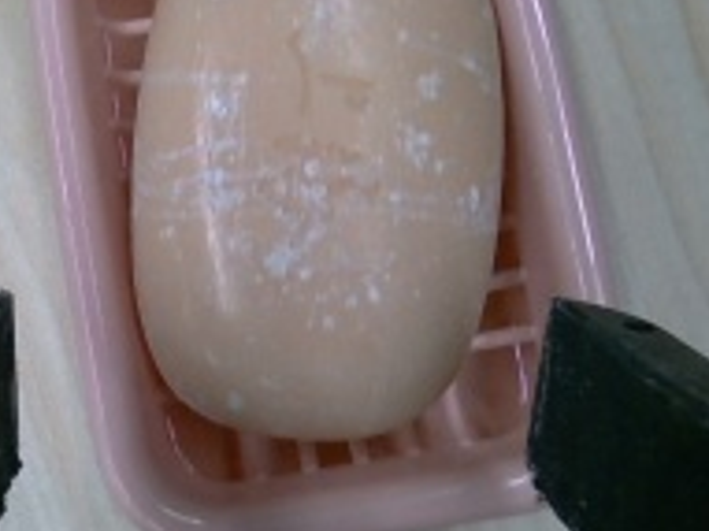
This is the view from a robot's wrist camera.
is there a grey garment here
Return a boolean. False
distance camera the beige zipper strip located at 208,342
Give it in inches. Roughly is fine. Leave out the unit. No beige zipper strip in this image.
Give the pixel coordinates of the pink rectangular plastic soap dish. 87,302
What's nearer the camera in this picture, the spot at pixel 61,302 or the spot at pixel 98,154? spot at pixel 98,154
